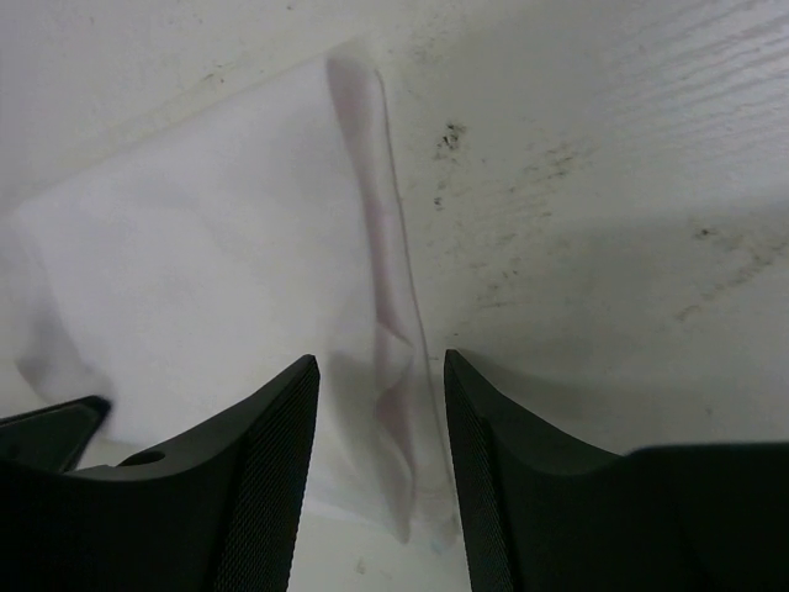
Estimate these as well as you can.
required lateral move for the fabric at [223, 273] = left
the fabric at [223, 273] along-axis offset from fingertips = 2.6 in
